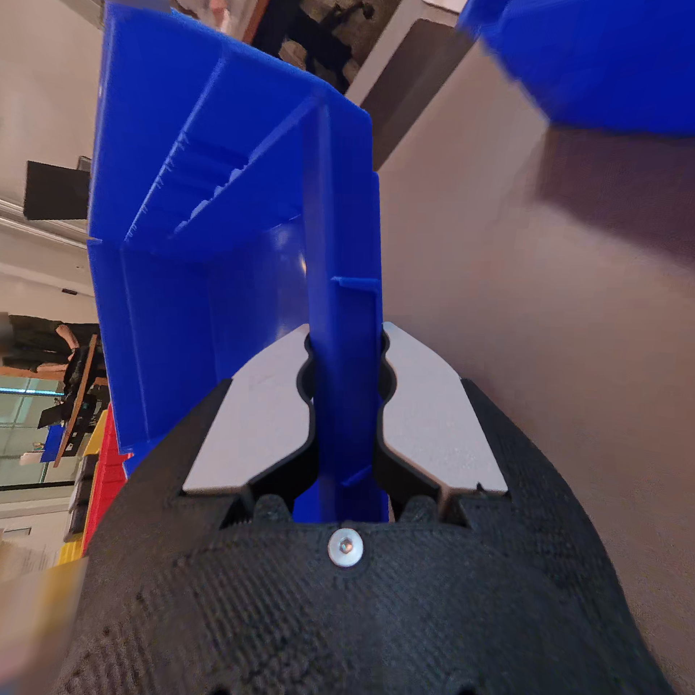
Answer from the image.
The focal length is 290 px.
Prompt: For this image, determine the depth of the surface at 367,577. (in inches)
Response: About 1.8 inches.

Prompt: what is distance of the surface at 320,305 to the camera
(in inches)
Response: About 4.3 inches.

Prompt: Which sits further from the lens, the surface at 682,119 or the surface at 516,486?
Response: The surface at 682,119.

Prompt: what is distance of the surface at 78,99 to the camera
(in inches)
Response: About 121.3 inches.

